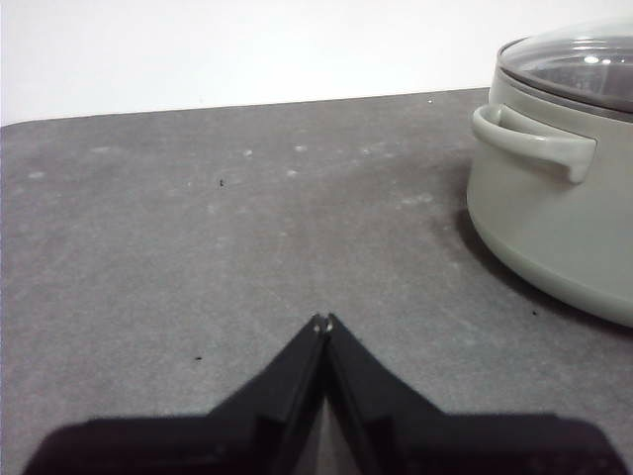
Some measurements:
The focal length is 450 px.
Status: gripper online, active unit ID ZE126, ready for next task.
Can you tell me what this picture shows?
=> A pale pot with a see-through lid sits at the right side of a worn grey surface, with dark gripper fingers at the bottom of the view.
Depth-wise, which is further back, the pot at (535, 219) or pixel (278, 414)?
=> The pot at (535, 219).
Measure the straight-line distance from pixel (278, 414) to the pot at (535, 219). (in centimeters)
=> Approximately 24 cm.
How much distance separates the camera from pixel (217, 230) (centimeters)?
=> Approximately 40 cm.
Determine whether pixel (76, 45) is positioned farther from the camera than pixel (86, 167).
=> Yes.
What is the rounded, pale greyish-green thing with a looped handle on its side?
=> It is a cooking pot.
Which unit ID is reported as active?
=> The active unit ID is ZE126.
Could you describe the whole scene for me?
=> A mottled grey surface fills most of the view, with a few light patches and small dark specks on it, and a plain white background behind. On the right stands a pale greyish-green pot with a clear lid, partly cut off by the edge of the picture. The dark fingers of a gripper come together at the bottom.
